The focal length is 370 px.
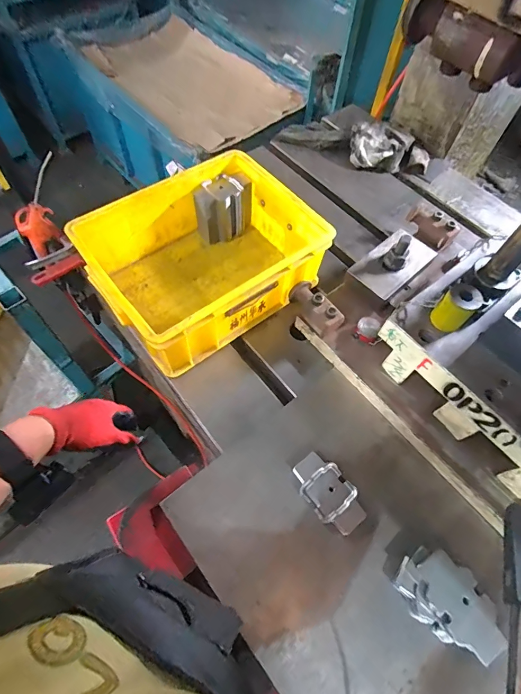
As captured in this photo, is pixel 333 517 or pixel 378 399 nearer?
pixel 333 517

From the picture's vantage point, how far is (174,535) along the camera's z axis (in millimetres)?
500

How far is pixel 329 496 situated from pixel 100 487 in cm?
117.7

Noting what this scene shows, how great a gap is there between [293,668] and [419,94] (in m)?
1.141

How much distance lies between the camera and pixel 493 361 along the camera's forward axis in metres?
0.478

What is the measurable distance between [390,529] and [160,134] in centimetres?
169.7

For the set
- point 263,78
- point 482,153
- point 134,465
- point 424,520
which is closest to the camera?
point 424,520

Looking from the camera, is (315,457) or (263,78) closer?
(315,457)

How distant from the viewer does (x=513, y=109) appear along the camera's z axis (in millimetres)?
996

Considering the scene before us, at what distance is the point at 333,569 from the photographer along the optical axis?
474mm

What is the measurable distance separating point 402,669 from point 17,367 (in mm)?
1173

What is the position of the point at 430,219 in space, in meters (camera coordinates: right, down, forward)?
(0.323, -0.242, 0.707)

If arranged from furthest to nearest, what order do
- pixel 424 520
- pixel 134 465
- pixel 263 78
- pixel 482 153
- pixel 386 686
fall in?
pixel 263 78 > pixel 134 465 > pixel 482 153 > pixel 424 520 > pixel 386 686

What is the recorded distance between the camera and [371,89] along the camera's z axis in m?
1.438

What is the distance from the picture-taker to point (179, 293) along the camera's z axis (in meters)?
0.665

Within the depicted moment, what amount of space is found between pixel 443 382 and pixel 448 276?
16.6cm

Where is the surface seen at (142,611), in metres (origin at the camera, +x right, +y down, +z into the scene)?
(-0.093, 0.208, 0.294)

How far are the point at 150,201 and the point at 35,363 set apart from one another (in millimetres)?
741

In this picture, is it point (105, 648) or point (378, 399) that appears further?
point (378, 399)

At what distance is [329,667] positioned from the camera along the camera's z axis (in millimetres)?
437

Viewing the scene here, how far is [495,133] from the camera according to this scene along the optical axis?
3.406ft

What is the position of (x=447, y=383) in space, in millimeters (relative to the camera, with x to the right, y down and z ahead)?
(244, 48, 487)

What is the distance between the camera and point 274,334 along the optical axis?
64.1 cm
